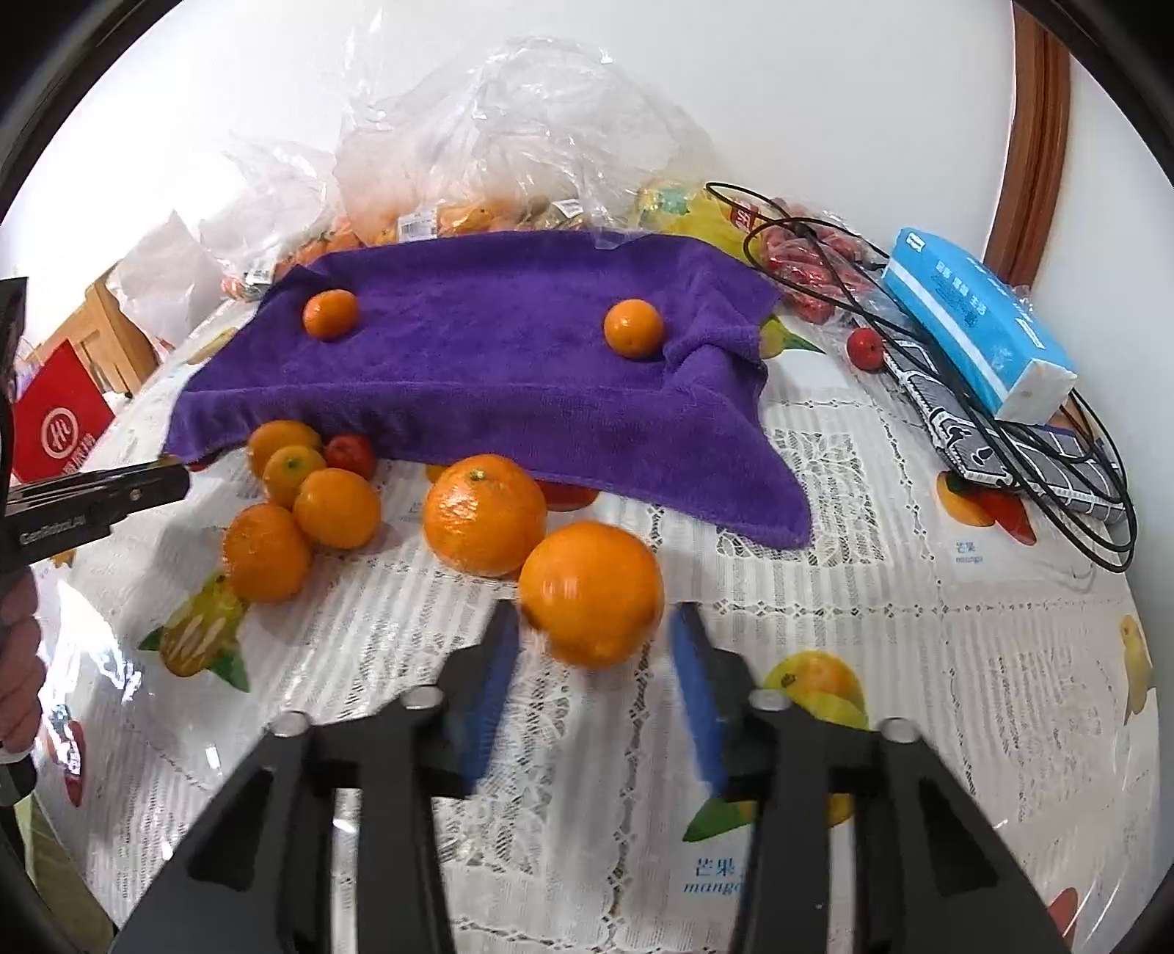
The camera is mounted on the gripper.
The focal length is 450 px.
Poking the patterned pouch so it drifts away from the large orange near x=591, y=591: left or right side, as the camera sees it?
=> left
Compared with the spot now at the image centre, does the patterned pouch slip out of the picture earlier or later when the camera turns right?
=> later
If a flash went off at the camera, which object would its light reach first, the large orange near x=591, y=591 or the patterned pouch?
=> the large orange
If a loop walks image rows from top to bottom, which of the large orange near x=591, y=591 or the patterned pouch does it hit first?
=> the patterned pouch
